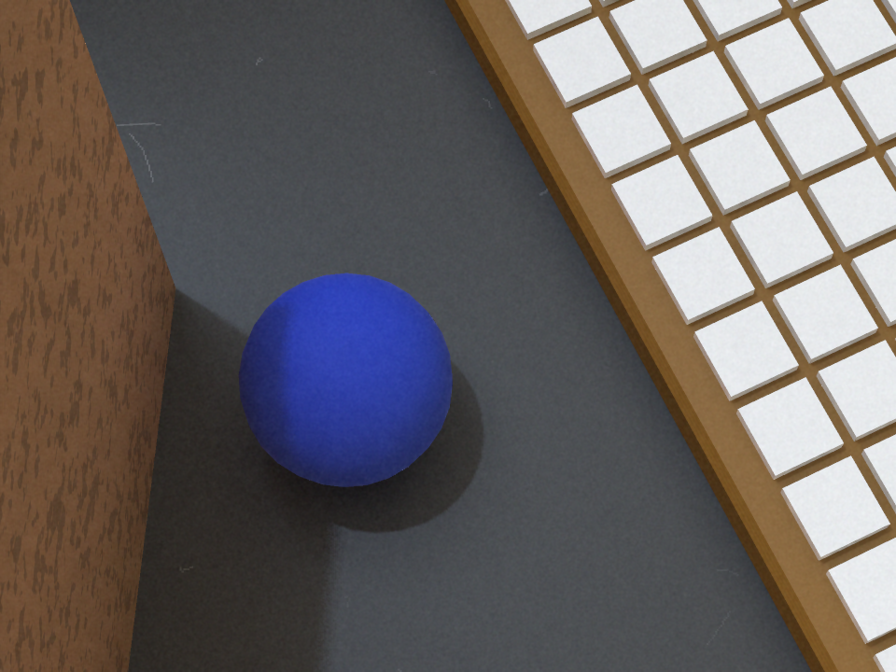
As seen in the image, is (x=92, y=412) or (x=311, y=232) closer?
(x=92, y=412)

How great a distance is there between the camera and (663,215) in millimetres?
441

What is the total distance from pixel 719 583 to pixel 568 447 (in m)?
0.043

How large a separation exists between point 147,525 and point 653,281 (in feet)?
0.392

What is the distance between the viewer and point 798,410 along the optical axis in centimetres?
42.5

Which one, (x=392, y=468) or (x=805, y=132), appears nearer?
(x=392, y=468)

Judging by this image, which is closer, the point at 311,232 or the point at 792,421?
the point at 792,421

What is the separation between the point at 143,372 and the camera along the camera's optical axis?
1.386 ft

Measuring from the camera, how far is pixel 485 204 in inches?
18.16

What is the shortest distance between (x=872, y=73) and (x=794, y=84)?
0.057ft

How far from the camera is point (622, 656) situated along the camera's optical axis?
0.425 m

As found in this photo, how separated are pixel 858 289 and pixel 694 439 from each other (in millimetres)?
48

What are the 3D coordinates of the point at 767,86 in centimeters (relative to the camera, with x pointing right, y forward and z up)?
(7.0, 45.2, 5.5)

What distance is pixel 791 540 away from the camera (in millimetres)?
418

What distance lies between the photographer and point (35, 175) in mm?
322

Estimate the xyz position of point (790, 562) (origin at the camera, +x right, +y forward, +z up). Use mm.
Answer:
(69, 417, -46)

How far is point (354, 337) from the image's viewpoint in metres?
0.404

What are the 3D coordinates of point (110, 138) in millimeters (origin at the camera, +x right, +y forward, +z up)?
(-62, 376, 36)

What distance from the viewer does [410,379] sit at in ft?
1.333

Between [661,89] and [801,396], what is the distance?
0.076 m

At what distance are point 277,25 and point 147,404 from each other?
10.2 cm

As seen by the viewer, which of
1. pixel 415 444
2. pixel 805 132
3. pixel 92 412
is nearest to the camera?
pixel 92 412

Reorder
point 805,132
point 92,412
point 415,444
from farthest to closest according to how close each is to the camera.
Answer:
point 805,132 > point 415,444 > point 92,412
